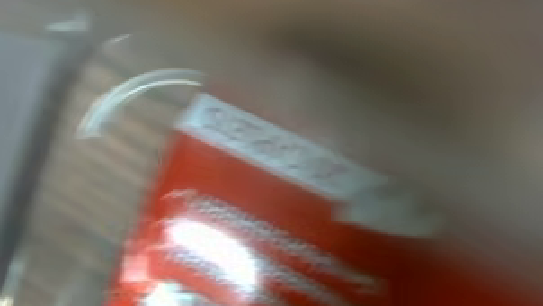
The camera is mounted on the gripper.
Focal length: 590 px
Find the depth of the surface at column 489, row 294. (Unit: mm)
105 millimeters.
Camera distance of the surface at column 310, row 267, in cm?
9 centimeters.
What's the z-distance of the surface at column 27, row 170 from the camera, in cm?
13 centimeters.
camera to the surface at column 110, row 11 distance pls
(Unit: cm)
13 centimeters.
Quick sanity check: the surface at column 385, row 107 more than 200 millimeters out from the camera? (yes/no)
No.
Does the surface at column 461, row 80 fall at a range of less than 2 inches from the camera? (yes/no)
No.
